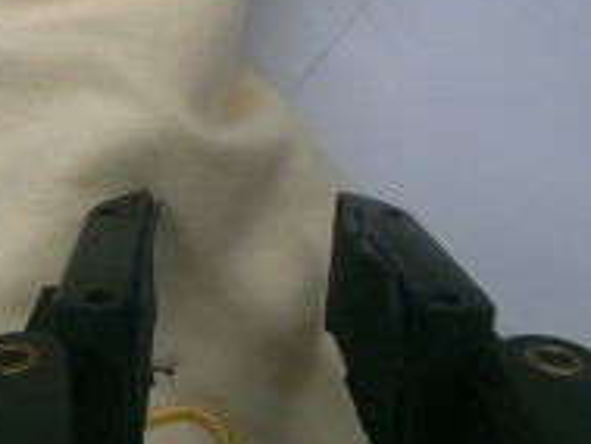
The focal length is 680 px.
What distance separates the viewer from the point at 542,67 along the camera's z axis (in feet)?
0.560

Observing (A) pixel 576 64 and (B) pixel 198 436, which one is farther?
(A) pixel 576 64

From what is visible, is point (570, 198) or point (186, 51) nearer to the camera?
point (186, 51)

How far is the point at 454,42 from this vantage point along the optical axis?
173mm

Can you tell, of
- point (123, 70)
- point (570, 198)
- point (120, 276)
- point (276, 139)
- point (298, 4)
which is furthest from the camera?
point (298, 4)

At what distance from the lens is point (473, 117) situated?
0.163 meters

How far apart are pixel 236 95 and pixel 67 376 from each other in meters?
0.068

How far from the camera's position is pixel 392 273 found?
0.082m

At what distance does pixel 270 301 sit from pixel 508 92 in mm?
87

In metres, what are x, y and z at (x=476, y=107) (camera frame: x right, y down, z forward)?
(0.041, -0.026, 0.164)

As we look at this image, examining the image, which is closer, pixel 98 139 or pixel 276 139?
pixel 98 139

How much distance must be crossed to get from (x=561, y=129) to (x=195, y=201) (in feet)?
0.317

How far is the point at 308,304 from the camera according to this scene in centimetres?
11.5

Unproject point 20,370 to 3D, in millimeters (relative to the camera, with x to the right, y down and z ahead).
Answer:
(-27, 15, 64)

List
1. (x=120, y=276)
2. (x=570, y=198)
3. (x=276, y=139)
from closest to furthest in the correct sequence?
1. (x=120, y=276)
2. (x=276, y=139)
3. (x=570, y=198)

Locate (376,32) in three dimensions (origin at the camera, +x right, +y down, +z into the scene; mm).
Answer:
(19, -47, 174)

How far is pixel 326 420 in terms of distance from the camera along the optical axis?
10.6cm

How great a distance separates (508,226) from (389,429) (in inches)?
3.24

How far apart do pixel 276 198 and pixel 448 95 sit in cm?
6.6

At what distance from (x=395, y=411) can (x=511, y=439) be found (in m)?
0.015

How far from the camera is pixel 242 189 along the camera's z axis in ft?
0.359

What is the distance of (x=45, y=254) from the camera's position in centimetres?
9.0

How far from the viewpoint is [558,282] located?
145mm
